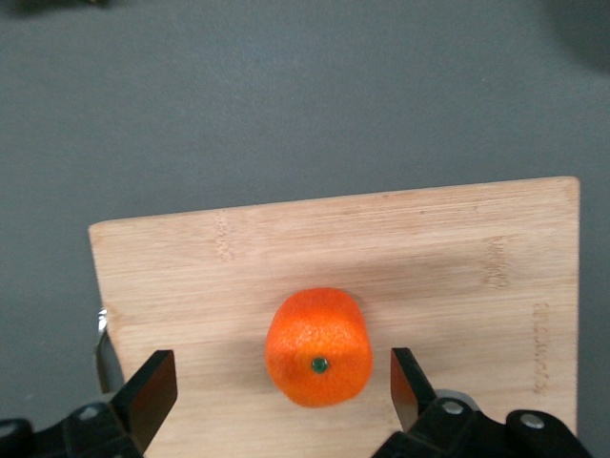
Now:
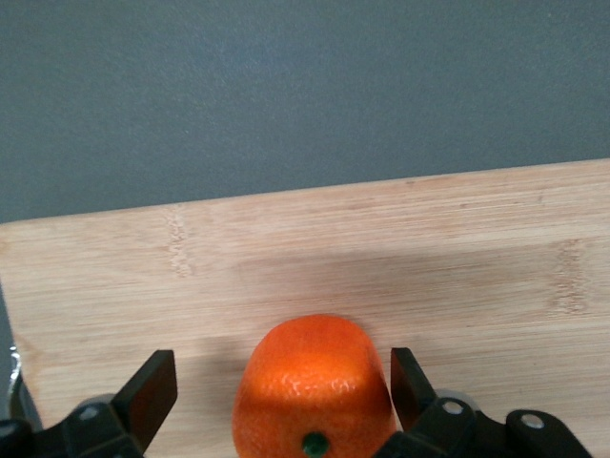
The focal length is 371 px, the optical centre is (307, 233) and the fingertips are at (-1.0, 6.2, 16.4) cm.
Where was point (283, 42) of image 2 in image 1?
[297, 95]
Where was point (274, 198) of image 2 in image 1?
[290, 206]
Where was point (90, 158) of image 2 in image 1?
[157, 176]
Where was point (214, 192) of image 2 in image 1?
[246, 200]
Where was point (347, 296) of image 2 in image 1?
[341, 275]
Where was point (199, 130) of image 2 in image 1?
[236, 156]
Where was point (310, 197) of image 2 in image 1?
[315, 206]
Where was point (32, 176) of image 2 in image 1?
[116, 188]
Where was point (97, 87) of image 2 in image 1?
[163, 125]
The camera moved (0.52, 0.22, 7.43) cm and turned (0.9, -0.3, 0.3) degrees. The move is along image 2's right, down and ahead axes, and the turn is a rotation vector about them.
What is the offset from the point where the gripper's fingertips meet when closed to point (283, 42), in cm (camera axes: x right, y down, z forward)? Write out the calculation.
Same point in image 1: (297, 95)
Lens distortion: small
Without the rotation = (297, 95) rotated by (-0.9, 0.3, -0.3) degrees = (298, 102)
Parallax in y = 102 − 42 = 60 px
Pixels from centre = 102 − 233 = -131 px
Depth = (focal length × move down − pixels from centre × move ahead) ÷ parallax = (371 × 0.22 − (-131) × 7.43) ÷ 60 = (81.62 − (-973.33)) ÷ 60 = 1054.95 ÷ 60 = 17.6 cm
Right of the camera = (x − centre x) × depth ÷ focal length = (283 − 307) × 17.6 ÷ 371 = -1.1 cm
Down from the camera = (y − centre y) × depth ÷ focal length = (42 − 233) × 17.6 ÷ 371 = -9.1 cm
From the fingertips = (right, down, depth) − fingertips = (-1.1, -9.1, 17.6) − (-1.0, 6.2, 16.4) = (-0.1, -15.3, 1.2) cm
Between the fingers? no
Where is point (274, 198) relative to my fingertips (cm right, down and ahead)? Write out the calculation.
Same point in image 1: (290, 206)
Lens distortion: small
Without the rotation = (290, 206) rotated by (-0.9, 0.3, -0.3) degrees = (292, 212)
Parallax in x = 292 − 274 = 18 px
Pixels from centre = 292 − 307 = -15 px
Depth = (focal length × move right − pixels from centre × move ahead) ÷ parallax = (371 × 0.52 − (-15) × 7.43) ÷ 18 = (192.92 − (-111.45)) ÷ 18 = 304.37 ÷ 18 = 16.9 cm
Right of the camera = (x − centre x) × depth ÷ focal length = (274 − 307) × 16.9 ÷ 371 = -1.5 cm
Down from the camera = (y − centre y) × depth ÷ focal length = (198 − 233) × 16.9 ÷ 371 = -1.6 cm
From the fingertips = (right, down, depth) − fingertips = (-1.5, -1.6, 16.9) − (-1.0, 6.2, 16.4) = (-0.5, -7.8, 0.5) cm
Between the fingers? no
